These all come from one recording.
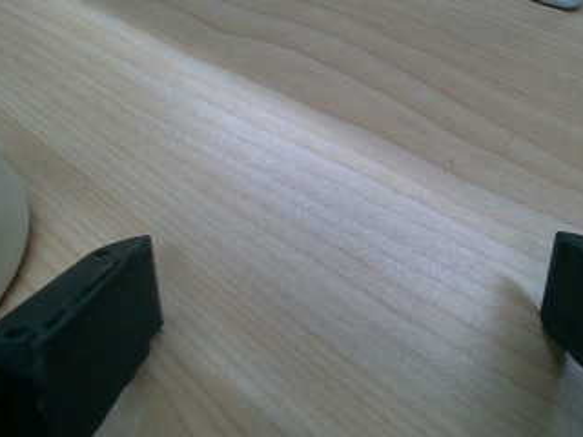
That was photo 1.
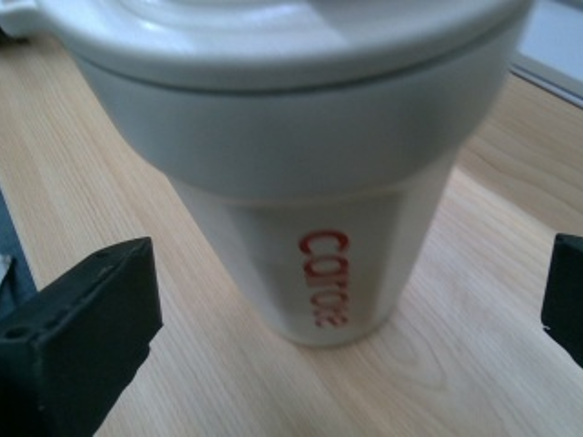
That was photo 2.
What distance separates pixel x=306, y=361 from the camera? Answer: 0.166m
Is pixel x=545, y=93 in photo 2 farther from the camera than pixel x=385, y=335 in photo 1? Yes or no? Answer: yes
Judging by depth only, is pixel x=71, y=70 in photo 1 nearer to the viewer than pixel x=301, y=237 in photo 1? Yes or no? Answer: no
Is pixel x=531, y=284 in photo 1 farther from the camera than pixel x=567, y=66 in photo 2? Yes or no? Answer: no
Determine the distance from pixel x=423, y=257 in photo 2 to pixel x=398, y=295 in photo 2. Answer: 0.034m
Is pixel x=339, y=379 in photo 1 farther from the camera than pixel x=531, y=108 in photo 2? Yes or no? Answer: no
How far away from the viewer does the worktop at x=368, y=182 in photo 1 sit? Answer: 0.115m
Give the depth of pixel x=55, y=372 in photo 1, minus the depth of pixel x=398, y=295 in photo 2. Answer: -0.108m
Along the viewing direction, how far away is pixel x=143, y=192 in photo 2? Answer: 0.231m
